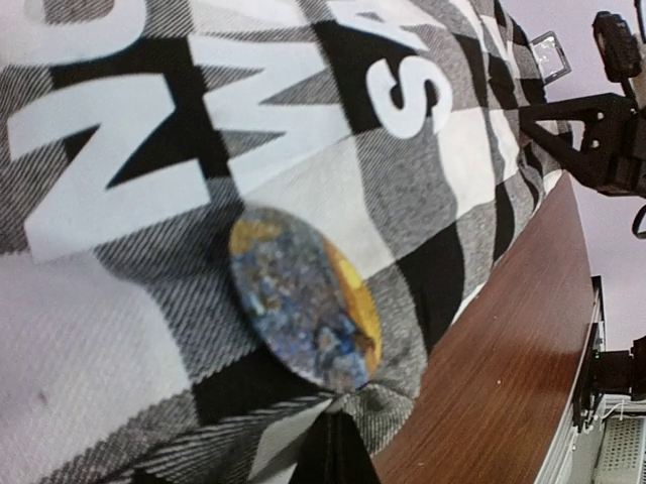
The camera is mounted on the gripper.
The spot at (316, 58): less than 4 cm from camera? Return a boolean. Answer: false
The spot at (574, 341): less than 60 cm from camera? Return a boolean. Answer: true
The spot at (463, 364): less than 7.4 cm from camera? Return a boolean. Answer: false
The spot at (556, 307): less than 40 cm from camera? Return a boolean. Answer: true
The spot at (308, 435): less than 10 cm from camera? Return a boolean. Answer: true
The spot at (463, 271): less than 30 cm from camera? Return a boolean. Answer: true
